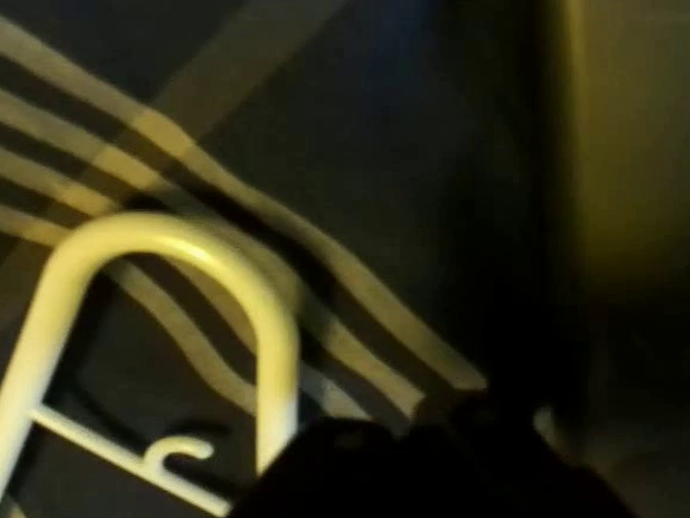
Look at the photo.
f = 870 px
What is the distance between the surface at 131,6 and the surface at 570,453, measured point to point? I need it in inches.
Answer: About 3.9in.
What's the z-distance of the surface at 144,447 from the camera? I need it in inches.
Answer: About 7.0in.
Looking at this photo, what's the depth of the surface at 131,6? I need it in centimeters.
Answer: About 13.4cm.
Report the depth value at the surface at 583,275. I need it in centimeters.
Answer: About 12.8cm.
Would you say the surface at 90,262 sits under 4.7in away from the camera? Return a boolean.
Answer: False
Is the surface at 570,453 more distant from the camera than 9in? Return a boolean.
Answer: False
